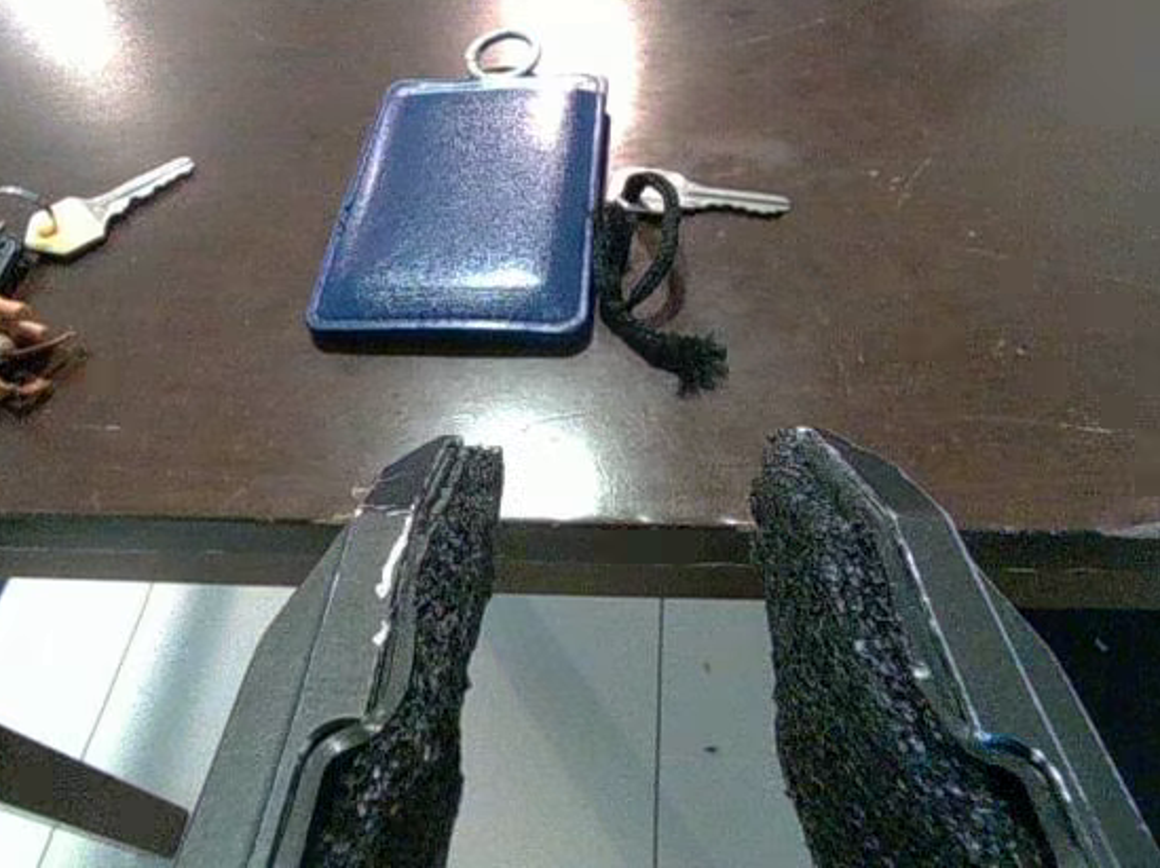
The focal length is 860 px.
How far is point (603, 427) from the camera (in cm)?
19.2
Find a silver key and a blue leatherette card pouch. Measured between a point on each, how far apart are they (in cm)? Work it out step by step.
Silver key: at (72, 224), depth ≈ 24.6 cm
Blue leatherette card pouch: at (463, 233), depth ≈ 22.2 cm
Difference across the image ≈ 11.6 cm
Depth difference = 24.6 − 22.2 = 2.4 cm
Distance = √(difference across the image² + depth difference²) = √(11.6² + 2.4²) = 11.8 cm
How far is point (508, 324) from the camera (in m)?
0.20
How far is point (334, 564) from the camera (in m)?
0.08
